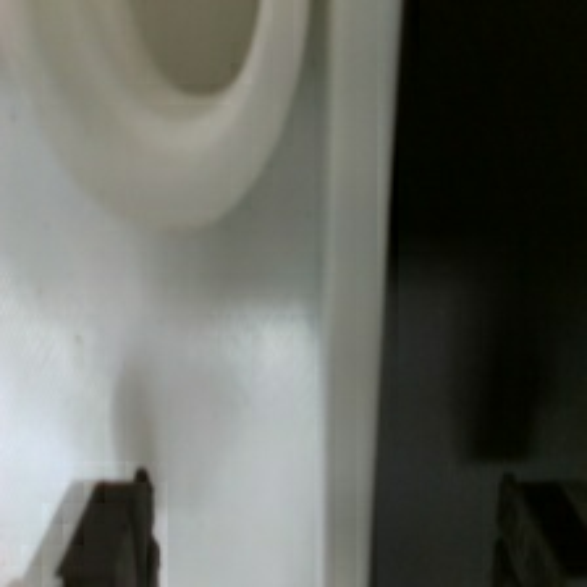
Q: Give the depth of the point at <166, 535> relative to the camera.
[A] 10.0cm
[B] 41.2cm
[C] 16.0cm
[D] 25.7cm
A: [A]
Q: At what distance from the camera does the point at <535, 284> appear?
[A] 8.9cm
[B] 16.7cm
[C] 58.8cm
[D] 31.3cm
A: [A]
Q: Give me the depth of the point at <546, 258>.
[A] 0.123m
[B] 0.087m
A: [B]
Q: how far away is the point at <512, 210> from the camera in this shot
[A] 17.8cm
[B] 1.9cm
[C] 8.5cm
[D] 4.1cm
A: [C]
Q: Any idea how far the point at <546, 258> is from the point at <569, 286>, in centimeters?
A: 0.7cm.
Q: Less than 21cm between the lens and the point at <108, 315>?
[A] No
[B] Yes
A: [B]
